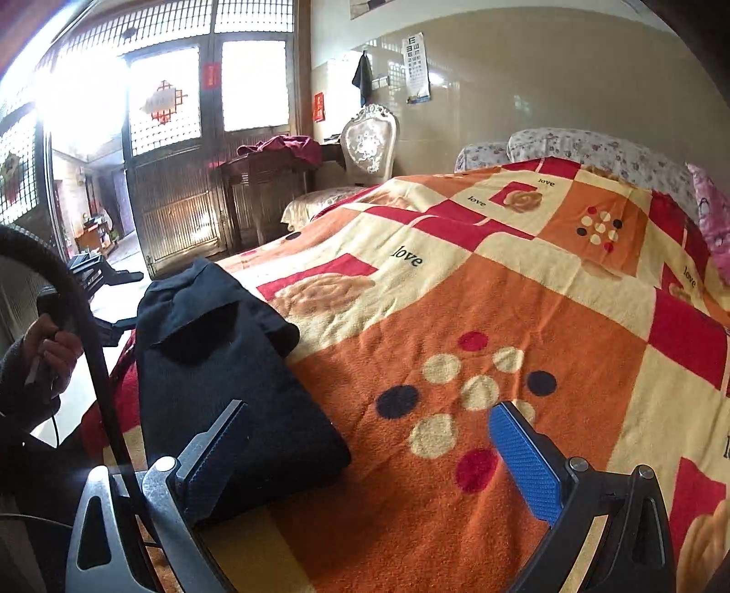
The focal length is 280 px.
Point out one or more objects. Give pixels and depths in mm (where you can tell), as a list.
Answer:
- black pants (228, 377): 179 mm
- black cable (91, 347)
- pink quilt (711, 220)
- white ornate chair (368, 141): 1466 mm
- patterned blanket (524, 320): 257 mm
- dark wooden table (266, 163): 1408 mm

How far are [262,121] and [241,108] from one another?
0.251 meters

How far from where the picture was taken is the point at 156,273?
1928 mm

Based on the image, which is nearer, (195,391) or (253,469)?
(253,469)

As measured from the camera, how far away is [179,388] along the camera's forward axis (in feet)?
0.559

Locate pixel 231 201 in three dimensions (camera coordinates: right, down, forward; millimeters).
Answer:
(-1168, -1041, 2040)

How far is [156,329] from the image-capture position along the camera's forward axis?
0.259 meters

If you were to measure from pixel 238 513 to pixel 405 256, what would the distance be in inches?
13.92

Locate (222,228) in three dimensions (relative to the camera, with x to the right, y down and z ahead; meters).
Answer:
(-1.294, -0.846, 2.173)

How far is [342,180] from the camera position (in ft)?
6.702

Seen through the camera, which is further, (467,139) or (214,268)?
(467,139)

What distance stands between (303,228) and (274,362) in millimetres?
440

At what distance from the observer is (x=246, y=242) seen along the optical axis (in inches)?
90.40

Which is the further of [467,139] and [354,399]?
[467,139]

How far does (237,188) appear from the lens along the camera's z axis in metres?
2.030

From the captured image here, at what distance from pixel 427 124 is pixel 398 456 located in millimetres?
1768

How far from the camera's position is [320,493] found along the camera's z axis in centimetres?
14.0

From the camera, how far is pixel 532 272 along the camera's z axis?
0.288 m
